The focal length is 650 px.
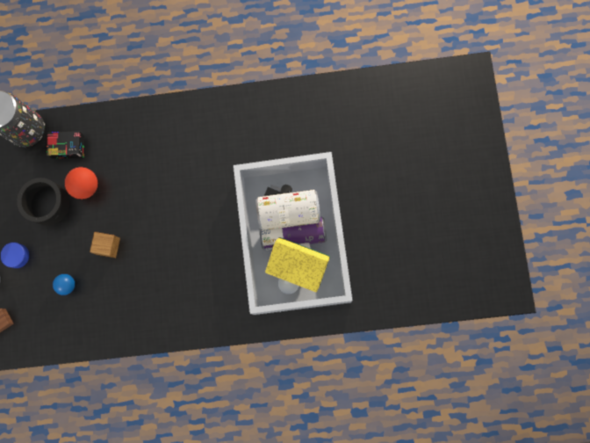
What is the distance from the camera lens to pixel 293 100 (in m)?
1.41

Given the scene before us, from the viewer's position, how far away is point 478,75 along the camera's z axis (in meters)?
1.40

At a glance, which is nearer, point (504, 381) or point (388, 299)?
point (388, 299)

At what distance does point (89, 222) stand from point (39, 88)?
1.27 metres

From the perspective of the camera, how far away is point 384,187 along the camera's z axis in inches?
53.67

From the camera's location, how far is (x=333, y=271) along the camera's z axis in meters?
1.33

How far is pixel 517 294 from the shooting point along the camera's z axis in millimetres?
1313

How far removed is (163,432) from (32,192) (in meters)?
1.13

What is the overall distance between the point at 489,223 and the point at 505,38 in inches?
50.47

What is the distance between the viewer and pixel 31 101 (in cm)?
241.5

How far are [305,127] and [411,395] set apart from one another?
1160mm

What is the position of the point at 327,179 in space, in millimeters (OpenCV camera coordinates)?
(68, -88, 1369)

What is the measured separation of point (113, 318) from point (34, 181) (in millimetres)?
335

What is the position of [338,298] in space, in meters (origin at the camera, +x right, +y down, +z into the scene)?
(0.084, 0.149, 1.253)

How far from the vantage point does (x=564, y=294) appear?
220.4cm

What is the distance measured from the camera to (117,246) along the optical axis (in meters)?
1.36

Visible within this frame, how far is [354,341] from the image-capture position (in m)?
2.21

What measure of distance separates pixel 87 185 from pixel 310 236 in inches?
18.79

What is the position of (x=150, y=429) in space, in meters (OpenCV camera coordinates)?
(-0.492, 0.708, 2.189)
